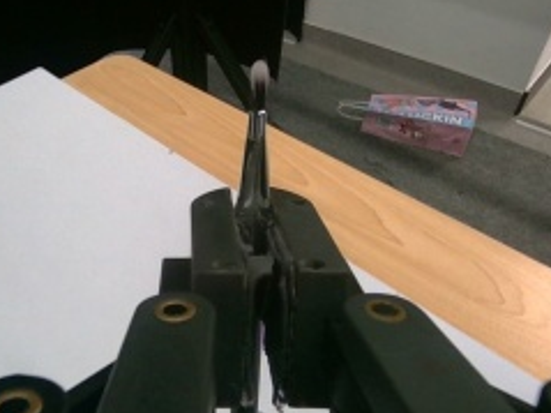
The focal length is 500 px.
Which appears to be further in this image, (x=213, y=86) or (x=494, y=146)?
(x=213, y=86)

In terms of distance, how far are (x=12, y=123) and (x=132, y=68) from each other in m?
0.156

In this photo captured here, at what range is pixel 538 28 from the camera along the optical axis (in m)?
1.464

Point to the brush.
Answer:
(257, 151)

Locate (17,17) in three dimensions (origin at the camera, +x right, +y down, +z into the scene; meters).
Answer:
(-0.550, -0.406, 1.001)

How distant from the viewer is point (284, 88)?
5.498 ft

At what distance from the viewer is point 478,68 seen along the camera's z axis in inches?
63.44

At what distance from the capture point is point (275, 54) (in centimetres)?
139.4

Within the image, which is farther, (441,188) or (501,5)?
(501,5)

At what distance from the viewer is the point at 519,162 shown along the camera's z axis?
1.469 metres

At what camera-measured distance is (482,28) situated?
154.0 cm

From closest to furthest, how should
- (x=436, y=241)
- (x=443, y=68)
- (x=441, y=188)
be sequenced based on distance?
(x=436, y=241) < (x=441, y=188) < (x=443, y=68)

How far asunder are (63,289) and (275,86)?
1.462m

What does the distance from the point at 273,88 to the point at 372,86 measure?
12.80 inches

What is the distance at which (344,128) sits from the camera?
1541 millimetres

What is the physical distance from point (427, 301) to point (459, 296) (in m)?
0.022

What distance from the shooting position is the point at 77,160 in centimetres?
38.1

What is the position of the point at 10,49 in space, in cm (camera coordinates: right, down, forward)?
(-57.4, -34.2, 101.6)
